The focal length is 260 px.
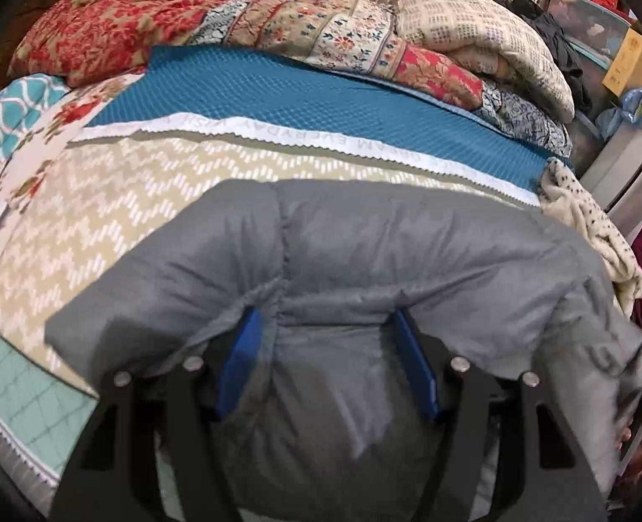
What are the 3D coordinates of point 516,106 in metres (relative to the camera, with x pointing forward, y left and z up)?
(0.497, -0.575, 0.451)

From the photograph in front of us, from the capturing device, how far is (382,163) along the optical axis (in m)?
0.303

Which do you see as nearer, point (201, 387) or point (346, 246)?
point (201, 387)

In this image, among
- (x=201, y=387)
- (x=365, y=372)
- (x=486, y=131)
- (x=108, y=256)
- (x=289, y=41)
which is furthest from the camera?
(x=486, y=131)

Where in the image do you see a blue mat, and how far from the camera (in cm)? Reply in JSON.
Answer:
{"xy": [280, 99], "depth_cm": 34.8}

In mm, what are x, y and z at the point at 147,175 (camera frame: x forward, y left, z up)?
(212, 178, 86)

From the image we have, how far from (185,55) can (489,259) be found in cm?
64.8

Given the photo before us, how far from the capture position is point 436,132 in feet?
1.330

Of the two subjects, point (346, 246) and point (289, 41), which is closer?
point (346, 246)

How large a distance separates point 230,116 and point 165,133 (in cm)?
9.2

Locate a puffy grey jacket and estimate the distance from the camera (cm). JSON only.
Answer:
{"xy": [363, 259], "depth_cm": 11.3}

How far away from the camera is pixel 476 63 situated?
0.458m

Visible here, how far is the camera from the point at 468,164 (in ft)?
1.201

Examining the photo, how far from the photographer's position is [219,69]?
0.379 meters

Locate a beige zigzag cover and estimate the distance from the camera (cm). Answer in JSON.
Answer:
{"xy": [112, 204], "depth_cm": 18.5}

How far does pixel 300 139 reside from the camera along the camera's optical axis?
0.976 feet

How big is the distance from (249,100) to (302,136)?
128 millimetres

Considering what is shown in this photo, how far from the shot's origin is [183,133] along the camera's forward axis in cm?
25.9

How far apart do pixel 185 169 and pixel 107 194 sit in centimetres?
9.0

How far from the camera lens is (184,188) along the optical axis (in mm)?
213
